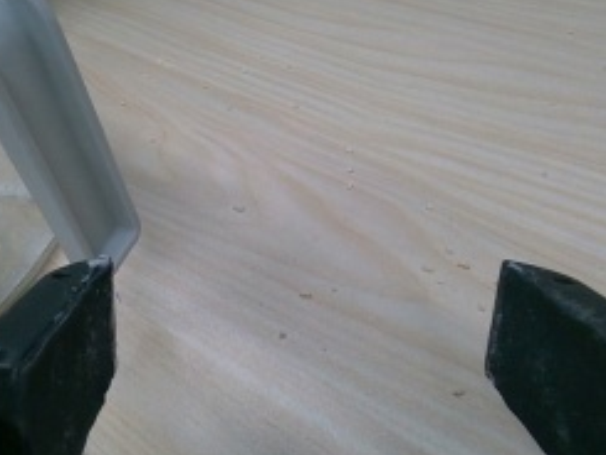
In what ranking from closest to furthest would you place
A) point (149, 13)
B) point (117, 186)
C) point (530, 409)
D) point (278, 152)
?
point (530, 409) → point (117, 186) → point (278, 152) → point (149, 13)

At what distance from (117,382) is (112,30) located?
207mm

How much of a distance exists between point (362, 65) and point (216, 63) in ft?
0.22

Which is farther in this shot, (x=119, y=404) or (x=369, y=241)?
(x=369, y=241)

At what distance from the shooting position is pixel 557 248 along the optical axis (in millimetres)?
166

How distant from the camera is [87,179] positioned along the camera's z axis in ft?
0.38

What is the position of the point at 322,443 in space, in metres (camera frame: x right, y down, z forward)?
(0.004, 0.050, 0.123)

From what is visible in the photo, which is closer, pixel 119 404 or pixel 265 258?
pixel 119 404

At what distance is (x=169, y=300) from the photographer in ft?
0.50

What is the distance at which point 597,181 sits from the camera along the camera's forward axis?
18.7cm

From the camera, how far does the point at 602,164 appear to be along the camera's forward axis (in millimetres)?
193

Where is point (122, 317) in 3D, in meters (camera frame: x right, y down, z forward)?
(-0.051, 0.026, 0.147)

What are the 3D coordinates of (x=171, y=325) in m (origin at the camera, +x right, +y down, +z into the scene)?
(-0.037, 0.027, 0.146)

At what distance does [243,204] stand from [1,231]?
0.07 metres

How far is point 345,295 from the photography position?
154mm

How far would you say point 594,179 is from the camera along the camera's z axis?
0.19 m

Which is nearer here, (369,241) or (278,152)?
(369,241)

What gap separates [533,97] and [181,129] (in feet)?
0.46

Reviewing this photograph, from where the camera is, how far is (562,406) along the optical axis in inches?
3.19

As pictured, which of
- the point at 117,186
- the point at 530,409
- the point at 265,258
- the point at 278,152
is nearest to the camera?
the point at 530,409

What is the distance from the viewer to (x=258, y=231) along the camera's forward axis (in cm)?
17.2

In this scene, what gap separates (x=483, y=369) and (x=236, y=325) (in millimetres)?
64

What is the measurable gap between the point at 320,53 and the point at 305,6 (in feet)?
0.17
